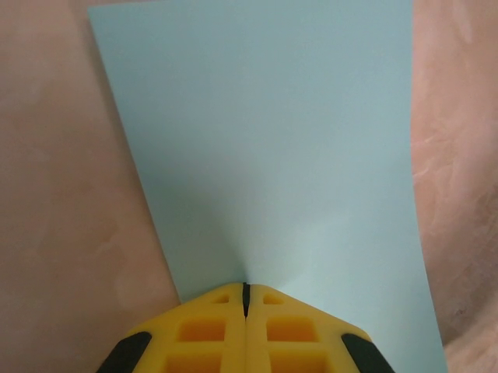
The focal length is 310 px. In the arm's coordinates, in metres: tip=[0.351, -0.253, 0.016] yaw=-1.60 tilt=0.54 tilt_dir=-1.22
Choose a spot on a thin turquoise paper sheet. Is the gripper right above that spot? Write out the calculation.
Thin turquoise paper sheet: at (263, 108)
Where the gripper would land: (243, 297)
Error right in the picture ≈ 0.005 m
Error up in the picture ≈ 0.057 m
Picture right, in the arm's axes = (cos(yaw), sin(yaw)) = (cos(-1.60), sin(-1.60)) = (-0.029, -1.000)
Picture up, in the arm's axes = (-sin(yaw), cos(yaw)) = (1.000, -0.029)
Move = error right × picture right + error up × picture up = 0.005 × (-0.029, -1.000) + 0.057 × (1.000, -0.029) = (0.057, -0.007) m
Target = tip + move = (0.351, -0.253) + (0.057, -0.007) = (0.408, -0.260) m
Distance to move = √(0.057² + (-0.007)²) = 0.057 m
Lined up (within 0.02 m)? 0.057 ≥ 0.02, so no
